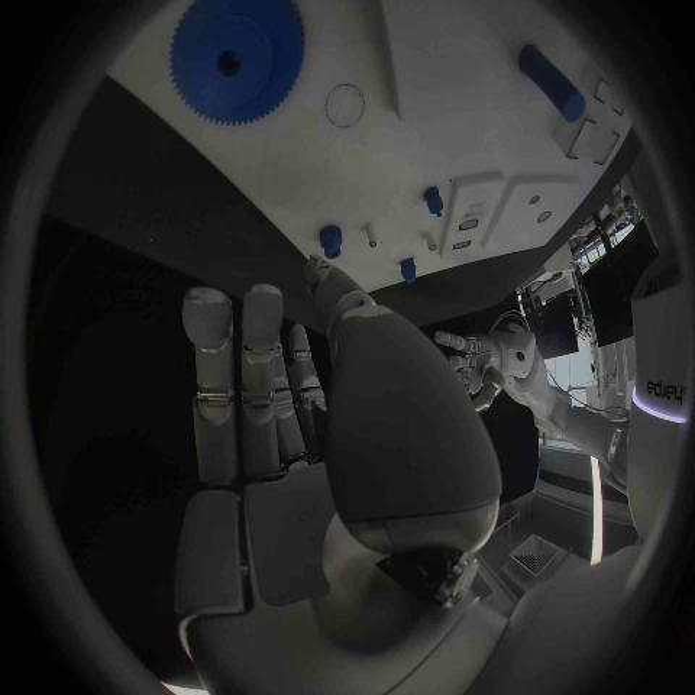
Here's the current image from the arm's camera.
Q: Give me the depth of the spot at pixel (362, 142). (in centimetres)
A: 10.0
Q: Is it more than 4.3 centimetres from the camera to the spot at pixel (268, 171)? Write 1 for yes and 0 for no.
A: 1
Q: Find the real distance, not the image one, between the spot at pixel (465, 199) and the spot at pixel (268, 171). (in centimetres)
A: 16.7
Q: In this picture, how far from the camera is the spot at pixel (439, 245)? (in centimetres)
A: 21.9
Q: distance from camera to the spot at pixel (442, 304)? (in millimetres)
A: 468
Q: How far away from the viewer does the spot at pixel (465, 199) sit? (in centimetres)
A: 13.9
